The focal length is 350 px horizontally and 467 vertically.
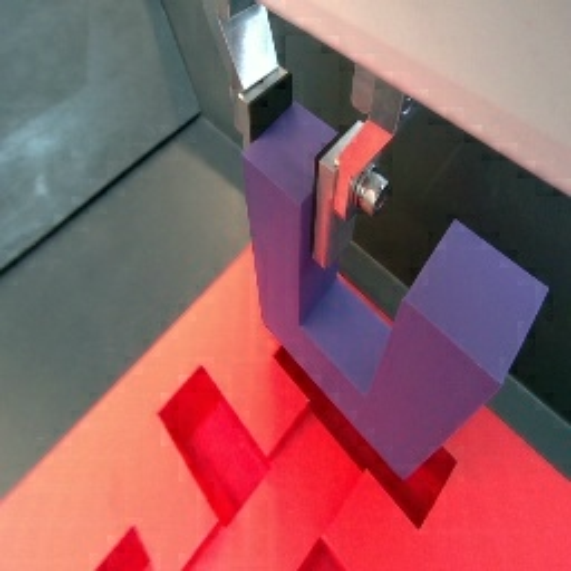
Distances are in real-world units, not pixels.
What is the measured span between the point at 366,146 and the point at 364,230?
0.202 meters

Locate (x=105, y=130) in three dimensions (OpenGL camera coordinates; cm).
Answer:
(-19.5, 13.1, -38.9)

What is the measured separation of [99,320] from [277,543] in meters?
0.222

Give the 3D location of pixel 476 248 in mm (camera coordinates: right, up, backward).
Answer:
(62, 9, -109)

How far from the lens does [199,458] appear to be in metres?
0.235

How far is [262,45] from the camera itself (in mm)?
126

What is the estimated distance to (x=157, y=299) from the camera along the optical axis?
31.3 centimetres

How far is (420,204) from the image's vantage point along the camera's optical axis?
25.6cm

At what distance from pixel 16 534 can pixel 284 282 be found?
0.177 m

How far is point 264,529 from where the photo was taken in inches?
7.07

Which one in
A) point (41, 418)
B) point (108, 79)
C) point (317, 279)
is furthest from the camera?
point (108, 79)

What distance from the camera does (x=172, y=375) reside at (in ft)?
0.715

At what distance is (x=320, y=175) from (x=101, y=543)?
6.99 inches

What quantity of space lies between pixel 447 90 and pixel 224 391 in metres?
0.174

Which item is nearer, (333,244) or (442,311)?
(442,311)

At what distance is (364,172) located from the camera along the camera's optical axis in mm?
110

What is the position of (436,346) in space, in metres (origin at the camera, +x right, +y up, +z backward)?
(0.048, -0.014, -0.105)

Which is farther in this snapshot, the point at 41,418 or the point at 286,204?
the point at 41,418

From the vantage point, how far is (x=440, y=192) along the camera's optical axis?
0.242m

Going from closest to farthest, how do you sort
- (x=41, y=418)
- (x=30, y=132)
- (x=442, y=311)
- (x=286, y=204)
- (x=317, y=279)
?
(x=442, y=311), (x=286, y=204), (x=317, y=279), (x=41, y=418), (x=30, y=132)

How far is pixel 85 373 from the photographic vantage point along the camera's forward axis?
0.287 meters

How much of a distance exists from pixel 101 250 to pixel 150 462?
0.698 ft
